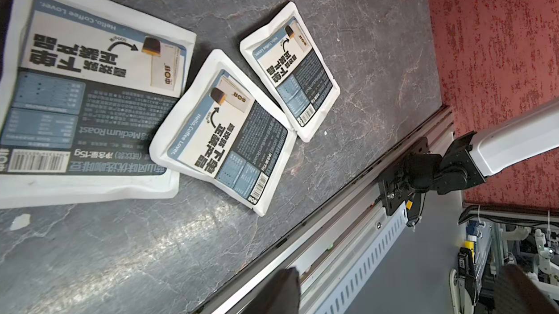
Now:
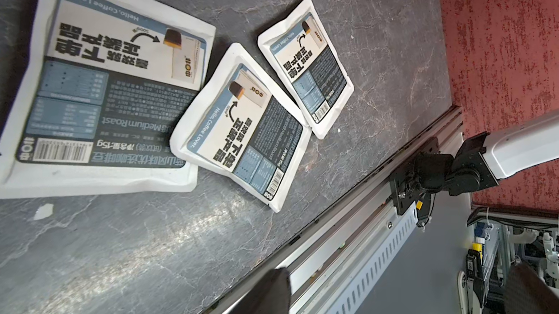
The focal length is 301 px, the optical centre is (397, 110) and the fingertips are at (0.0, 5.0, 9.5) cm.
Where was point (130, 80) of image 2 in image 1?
[108, 89]
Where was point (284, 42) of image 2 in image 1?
[267, 47]
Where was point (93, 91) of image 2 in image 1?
[70, 101]
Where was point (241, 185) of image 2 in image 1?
[224, 190]
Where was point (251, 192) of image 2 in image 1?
[234, 197]
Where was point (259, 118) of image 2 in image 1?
[242, 123]
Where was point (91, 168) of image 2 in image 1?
[69, 177]
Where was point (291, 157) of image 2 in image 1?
[276, 161]
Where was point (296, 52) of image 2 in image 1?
[279, 56]
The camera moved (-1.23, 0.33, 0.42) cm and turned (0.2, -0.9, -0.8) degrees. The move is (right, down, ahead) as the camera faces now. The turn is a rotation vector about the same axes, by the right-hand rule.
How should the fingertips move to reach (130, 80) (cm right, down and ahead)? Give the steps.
In image 1: (108, 89)
Lens distortion: small
Corrected for the turn = (108, 89) rotated by (-0.2, 0.9, 0.8) degrees = (117, 86)
Disparity in x = 117 - 130 = -13 px
Pixels from centre = 117 - 397 = -280 px
Depth = (focal length * move right - pixels from centre * move ahead) / disparity = (301 * (-1.23) - (-280) * 0.42) / (-13) = (-370.23 - (-117.6)) / (-13) = -252.63 / (-13) = 19.4 cm
Right of the camera: about -17.3 cm
Down from the camera: about -1.8 cm
Offset = (right, down, depth) - fingertips = (-17.3, -1.8, 19.4) - (0.0, 5.0, 9.5) = (-17.3, -6.8, 9.9) cm
Between the fingers? no
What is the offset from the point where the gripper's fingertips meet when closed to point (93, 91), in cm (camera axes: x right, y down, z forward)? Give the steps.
In image 1: (70, 101)
Lens distortion: small
Corrected for the turn = (70, 101) rotated by (-0.2, 0.9, 0.8) degrees = (80, 98)
Disparity in x = 80 - 93 = -13 px
Pixels from centre = 80 - 397 = -317 px
Depth = (focal length * move right - pixels from centre * move ahead) / disparity = (301 * (-1.23) - (-317) * 0.42) / (-13) = (-370.23 - (-133.14)) / (-13) = -237.09 / (-13) = 18.2 cm
Right of the camera = (x - centre x) * depth / focal length = (93 - 397) * 18.2 / 301 = -18.4 cm
Down from the camera = (y - centre y) * depth / focal length = (91 - 110) * 18.2 / 301 = -1.1 cm
Offset = (right, down, depth) - fingertips = (-18.4, -1.1, 18.2) - (0.0, 5.0, 9.5) = (-18.4, -6.1, 8.7) cm
Between the fingers? no
